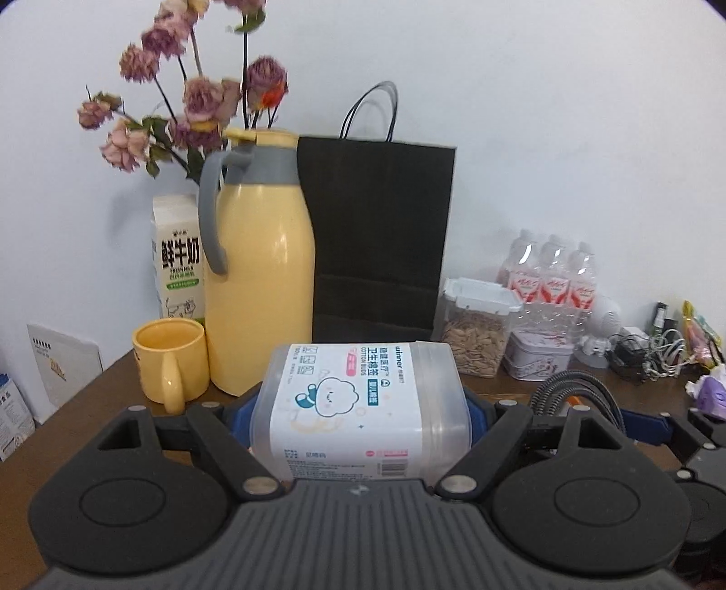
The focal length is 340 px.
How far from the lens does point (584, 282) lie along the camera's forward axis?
1.687ft

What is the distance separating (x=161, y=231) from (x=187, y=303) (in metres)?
0.114

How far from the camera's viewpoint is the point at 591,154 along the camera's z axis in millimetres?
481

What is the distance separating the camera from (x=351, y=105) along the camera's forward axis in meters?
0.499

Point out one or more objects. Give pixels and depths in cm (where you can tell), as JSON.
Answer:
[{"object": "coil", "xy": [572, 388], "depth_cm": 15.7}, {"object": "milk carton", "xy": [177, 259], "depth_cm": 42.6}, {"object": "yellow mug", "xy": [170, 359], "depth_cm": 31.7}, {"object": "tin", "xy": [538, 359], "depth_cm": 47.0}, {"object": "clear cotton-bud box", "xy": [361, 404]}, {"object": "yellow jug", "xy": [259, 282], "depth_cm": 34.6}]

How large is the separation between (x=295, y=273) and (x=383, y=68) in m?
0.394

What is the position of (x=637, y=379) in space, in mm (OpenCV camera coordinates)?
(540, 148, 487)

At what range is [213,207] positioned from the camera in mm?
284

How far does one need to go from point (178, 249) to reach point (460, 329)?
0.417m

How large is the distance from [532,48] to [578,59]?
10.2 cm

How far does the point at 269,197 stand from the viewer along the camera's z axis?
0.335 metres

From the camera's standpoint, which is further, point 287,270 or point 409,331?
point 409,331

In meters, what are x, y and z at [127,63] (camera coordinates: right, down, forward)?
(-0.333, -0.343, 0.302)

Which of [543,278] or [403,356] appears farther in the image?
[543,278]

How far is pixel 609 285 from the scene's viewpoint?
553 millimetres

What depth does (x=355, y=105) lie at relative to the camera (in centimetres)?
49.2

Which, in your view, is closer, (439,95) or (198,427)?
(198,427)

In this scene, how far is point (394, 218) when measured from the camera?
45.0 centimetres
